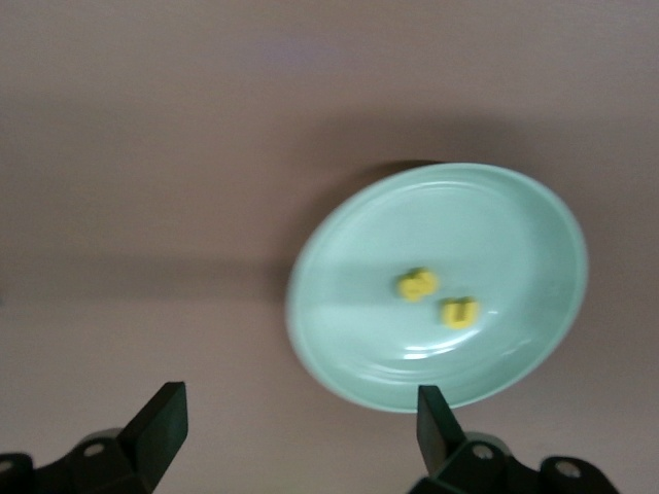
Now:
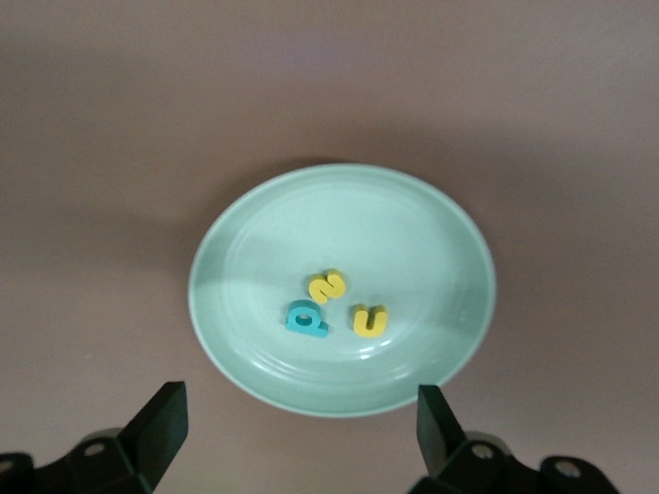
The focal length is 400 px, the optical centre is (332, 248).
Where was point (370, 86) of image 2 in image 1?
[448, 91]
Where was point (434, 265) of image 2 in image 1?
[517, 250]
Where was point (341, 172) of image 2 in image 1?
[430, 175]
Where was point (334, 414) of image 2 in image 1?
hidden
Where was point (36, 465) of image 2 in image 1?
on the gripper
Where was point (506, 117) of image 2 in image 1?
[577, 101]
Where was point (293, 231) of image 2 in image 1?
[383, 237]
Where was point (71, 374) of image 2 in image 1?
hidden
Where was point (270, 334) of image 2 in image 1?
[364, 340]
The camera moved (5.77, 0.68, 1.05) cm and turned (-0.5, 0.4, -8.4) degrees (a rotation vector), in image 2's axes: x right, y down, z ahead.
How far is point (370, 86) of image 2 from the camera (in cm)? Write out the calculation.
In image 1: (448, 91)
Lens distortion: small
Corrected for the turn = (448, 91) rotated by (0.5, -0.4, 8.4) degrees = (467, 106)
Shift in x = 467 − 370 = 97 px
Pixels from centre = 467 − 332 = 135 px
Depth = (focal length × move right − pixels from centre × move ahead) ÷ shift = (400 × 5.77 − 135 × 1.05) ÷ 97 = (2308 − 141.75) ÷ 97 = 2166.25 ÷ 97 = 22.3 cm
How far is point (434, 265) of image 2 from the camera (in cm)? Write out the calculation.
In image 1: (517, 250)
Lens distortion: small
Corrected for the turn = (517, 250) rotated by (0.5, -0.4, 8.4) degrees = (512, 273)
Shift in x = 512 − 434 = 78 px
Pixels from centre = 512 − 332 = 180 px
Depth = (focal length × move right − pixels from centre × move ahead) ÷ shift = (400 × 5.77 − 180 × 1.05) ÷ 78 = (2308 − 189) ÷ 78 = 2119 ÷ 78 = 27.2 cm
